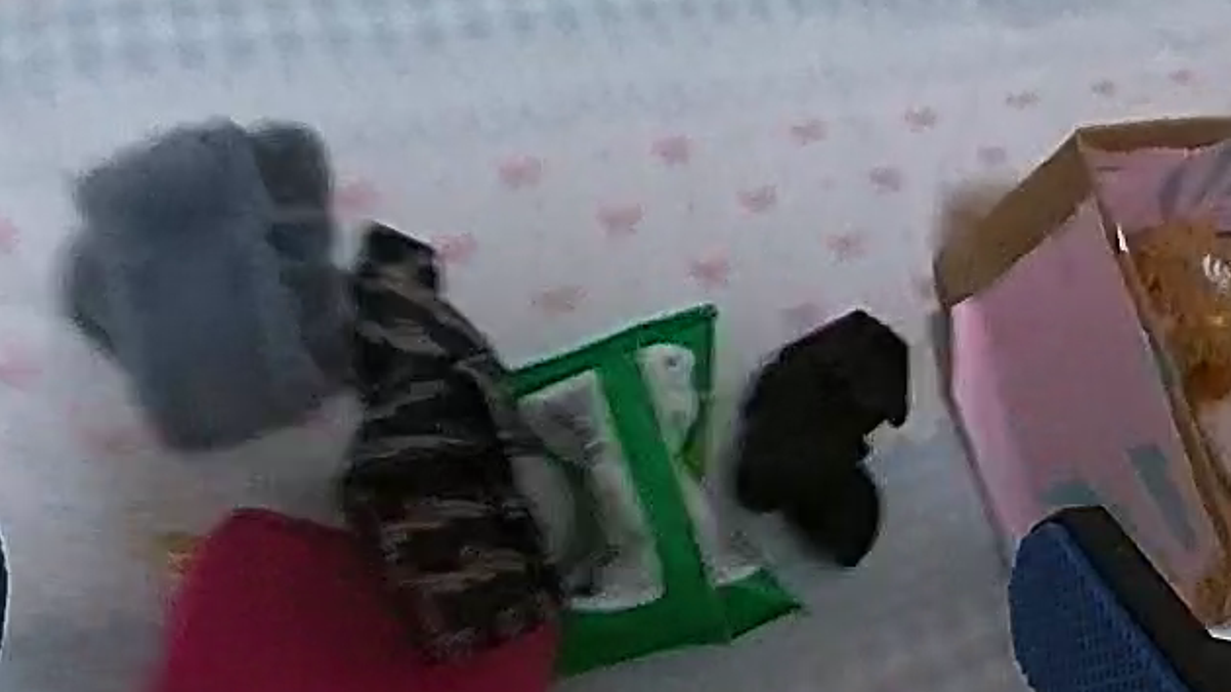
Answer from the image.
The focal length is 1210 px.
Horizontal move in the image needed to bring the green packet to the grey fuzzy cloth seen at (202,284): left.
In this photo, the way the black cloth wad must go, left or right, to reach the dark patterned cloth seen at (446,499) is left.
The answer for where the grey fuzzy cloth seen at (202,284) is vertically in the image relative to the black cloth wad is up.
